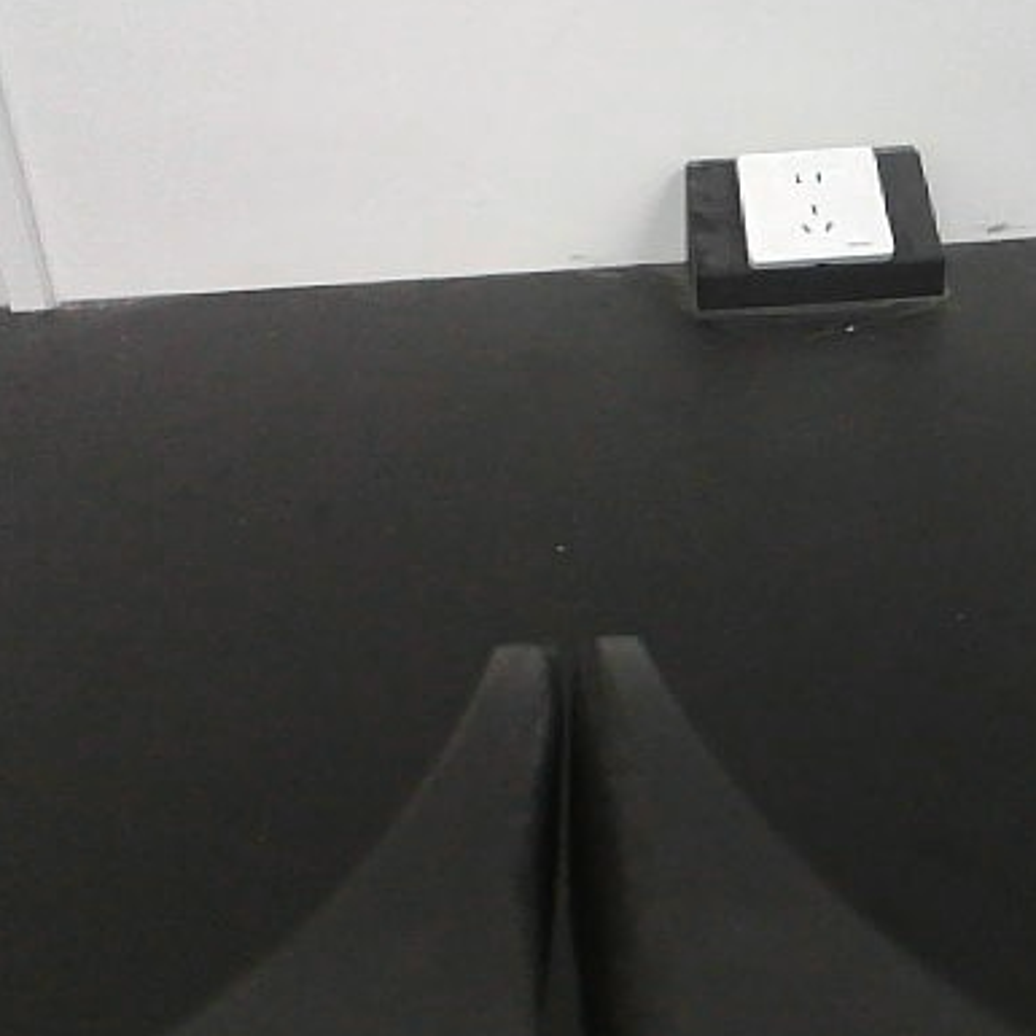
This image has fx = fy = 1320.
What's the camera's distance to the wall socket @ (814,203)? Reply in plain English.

From where the picture was taken, the wall socket @ (814,203) is about 80.3 centimetres away.

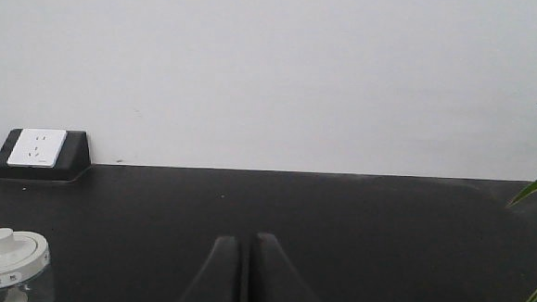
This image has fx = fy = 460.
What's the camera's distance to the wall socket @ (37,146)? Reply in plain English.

From where the picture was taken, the wall socket @ (37,146) is about 85.7 centimetres away.

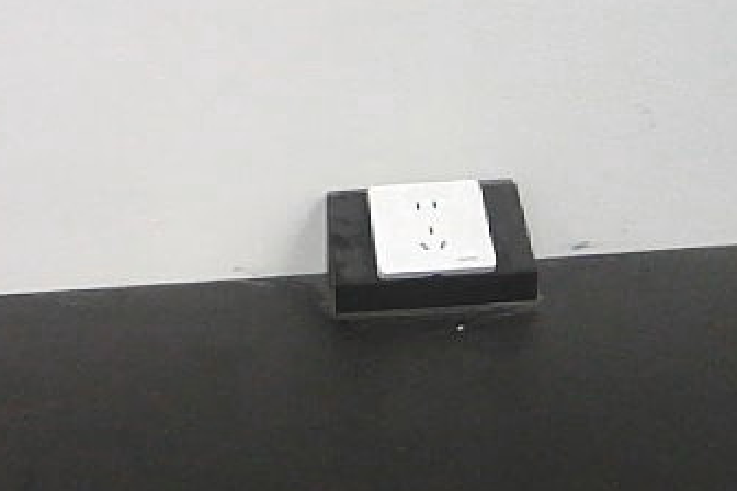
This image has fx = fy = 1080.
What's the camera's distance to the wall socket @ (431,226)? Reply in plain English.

From where the picture was taken, the wall socket @ (431,226) is about 80.1 centimetres away.

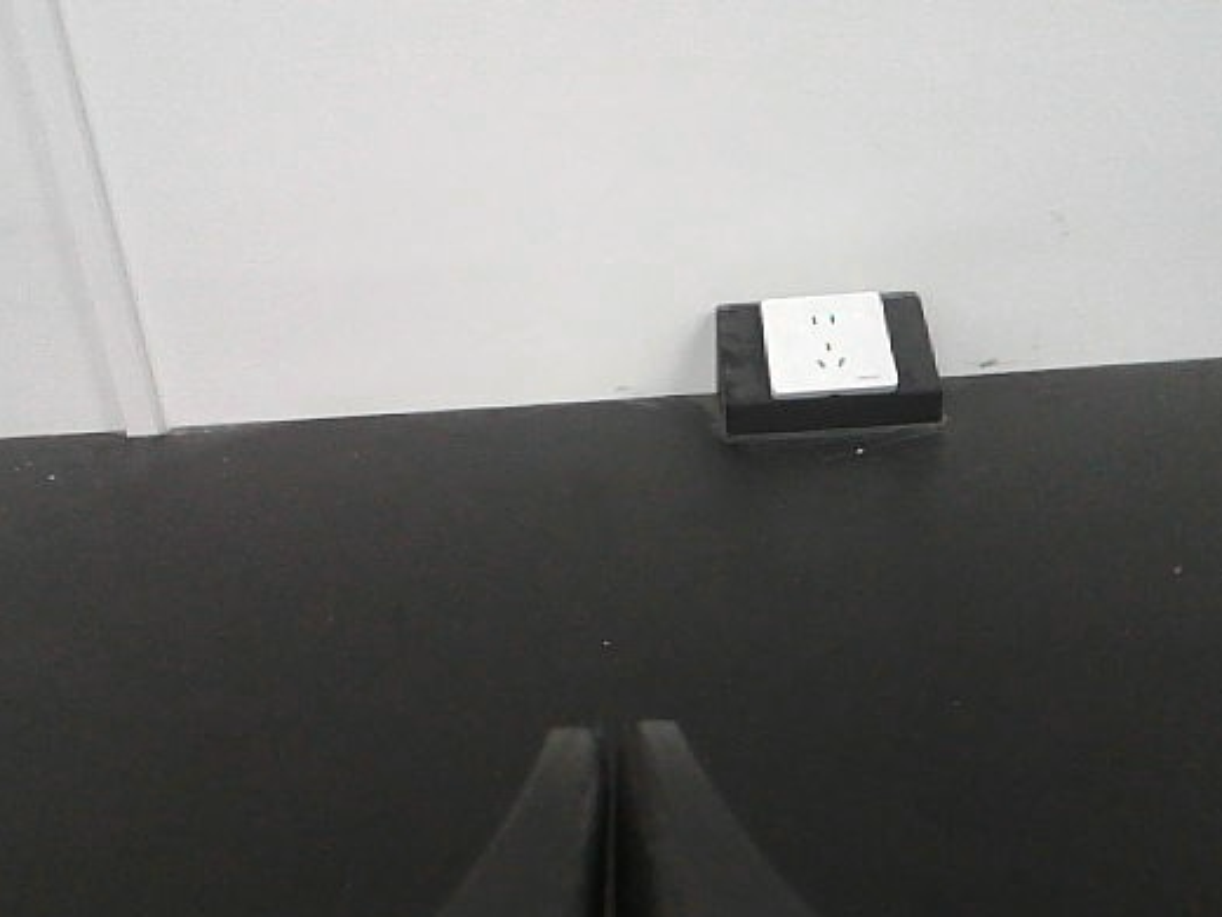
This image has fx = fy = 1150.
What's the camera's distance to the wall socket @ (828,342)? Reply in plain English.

From where the picture was taken, the wall socket @ (828,342) is about 80.3 centimetres away.

